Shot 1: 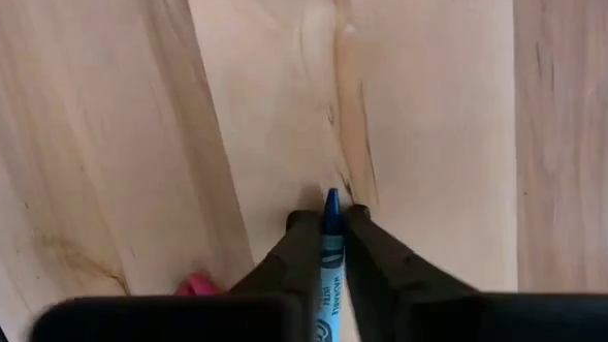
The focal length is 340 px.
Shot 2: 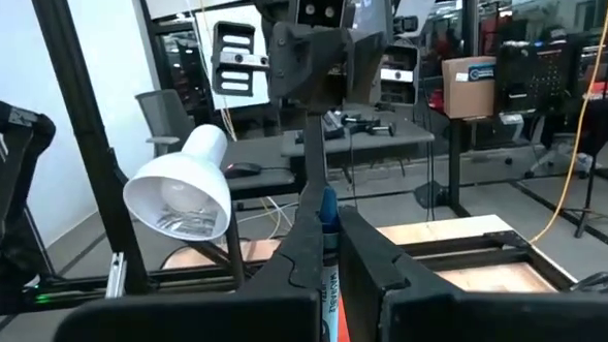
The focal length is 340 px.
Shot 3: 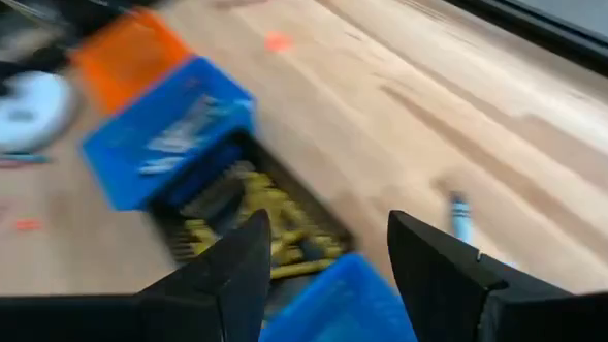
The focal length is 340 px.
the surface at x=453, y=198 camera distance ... 10.8 inches
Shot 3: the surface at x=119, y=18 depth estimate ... 20.5 inches
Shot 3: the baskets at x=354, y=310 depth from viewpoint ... 9.6 inches
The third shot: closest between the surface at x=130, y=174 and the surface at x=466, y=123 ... The surface at x=466, y=123
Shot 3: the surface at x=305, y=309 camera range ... 8.3 inches
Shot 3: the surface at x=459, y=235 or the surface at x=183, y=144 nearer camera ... The surface at x=459, y=235
